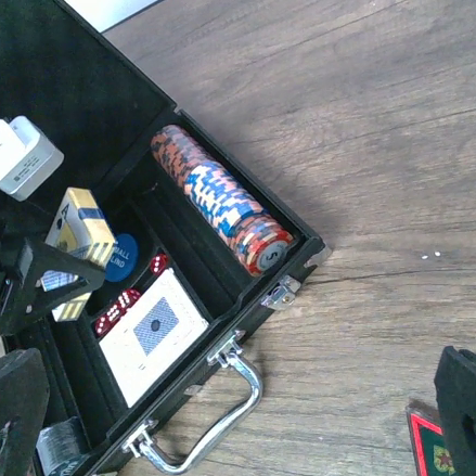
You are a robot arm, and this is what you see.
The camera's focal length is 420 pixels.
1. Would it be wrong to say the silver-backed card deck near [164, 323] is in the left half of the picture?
No.
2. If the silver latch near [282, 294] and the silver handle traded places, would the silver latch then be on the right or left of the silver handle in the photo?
Left.
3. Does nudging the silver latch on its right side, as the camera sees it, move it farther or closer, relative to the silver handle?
Closer.
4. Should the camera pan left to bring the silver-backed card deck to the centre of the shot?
Yes.
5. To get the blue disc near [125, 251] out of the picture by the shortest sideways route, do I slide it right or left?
Left.
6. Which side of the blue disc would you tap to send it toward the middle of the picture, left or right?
Left.
